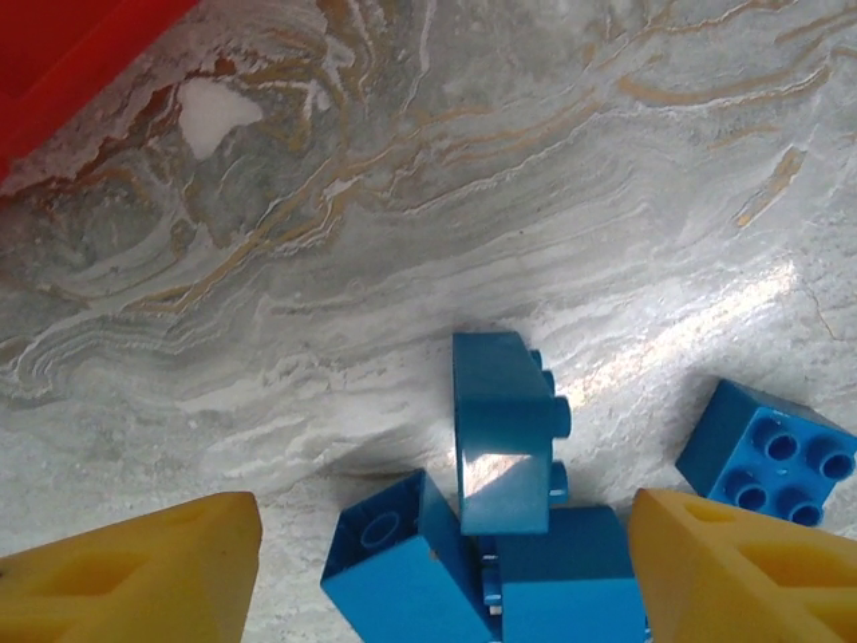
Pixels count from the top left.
The red tray @ <63, 47>, when compared with the blue lego @ <510, 415> in the photo, sits on the left.
Left/right direction to push the red tray @ <63, 47> to the studded blue brick @ <569, 588>: right.
Vertical direction of the red tray @ <63, 47> from the blue lego @ <510, 415> in the frame: up
